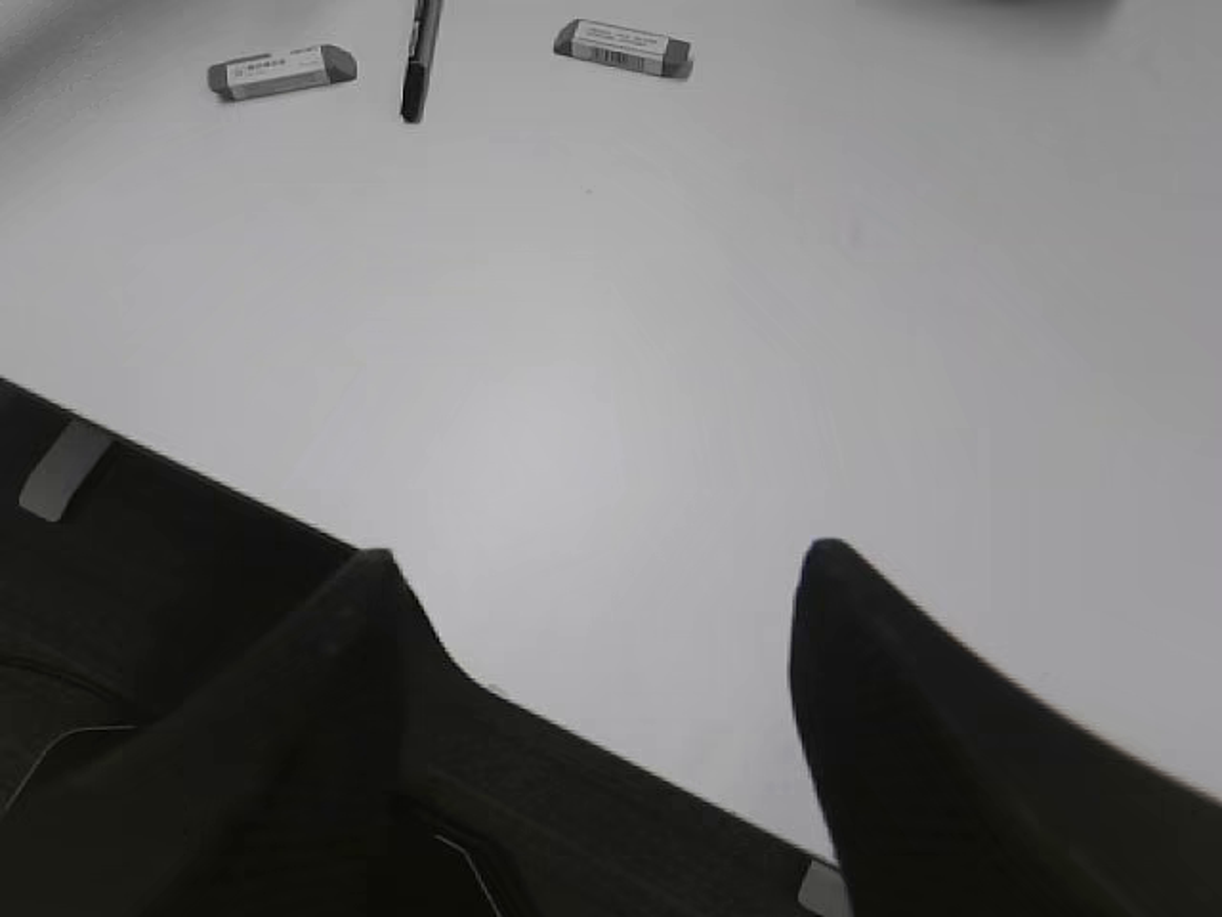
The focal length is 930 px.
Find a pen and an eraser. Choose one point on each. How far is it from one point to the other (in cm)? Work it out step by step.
Pen: pixel (426, 46), depth ~ 44.2 cm
Eraser: pixel (319, 65), depth ~ 43.2 cm
Gap across the image ~ 4.9 cm
Depth gap = 44.2 - 43.2 = 1.0 cm
Distance = sqrt(gap across the image**2 + depth gap**2) = sqrt(4.9**2 + 1.0**2) = 5.0 cm
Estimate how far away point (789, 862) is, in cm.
97.9
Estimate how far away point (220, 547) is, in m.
1.109
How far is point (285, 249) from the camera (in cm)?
40.1
